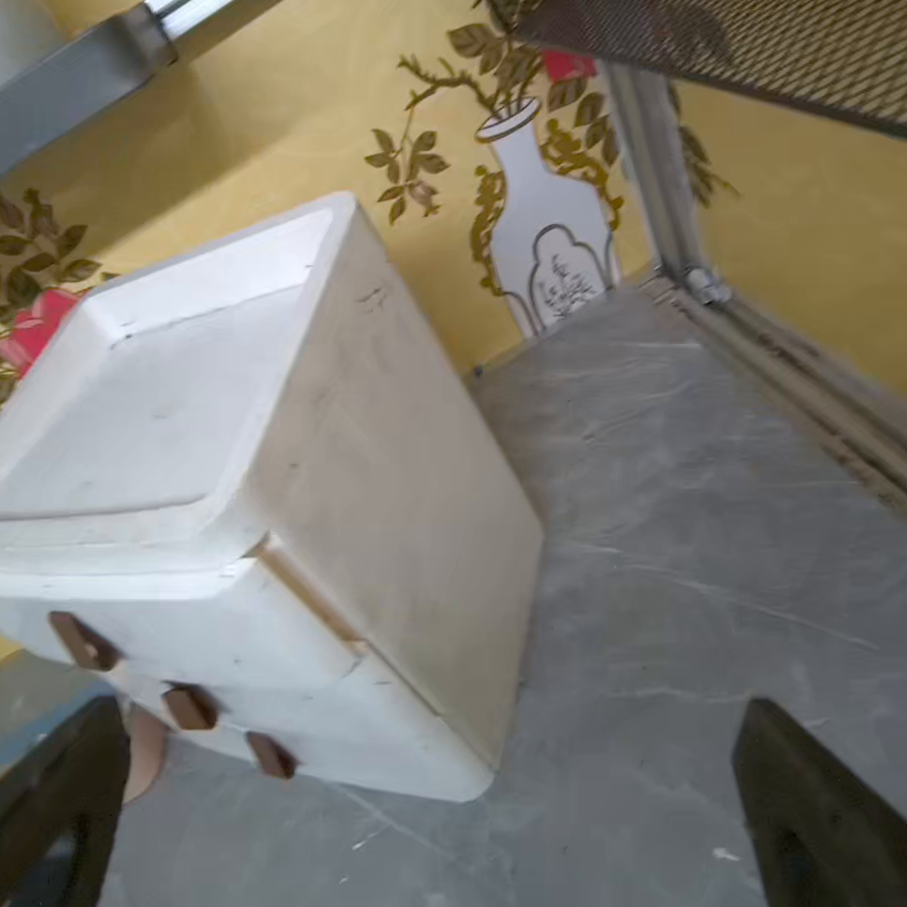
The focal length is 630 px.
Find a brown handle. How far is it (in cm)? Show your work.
Location: (96, 653)
Opposite edges: (48, 619), (113, 668)
Apparent size = √((113 - 48)² + (668 - 619)²) = 81 px
Physical size ≈ 4.0 cm
Distance = focal length × physical size / apparent size = 630 × 4.0 / 81 = 31.1 cm
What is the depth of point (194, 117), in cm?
52.3
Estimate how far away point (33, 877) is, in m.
0.079
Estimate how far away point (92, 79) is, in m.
0.333
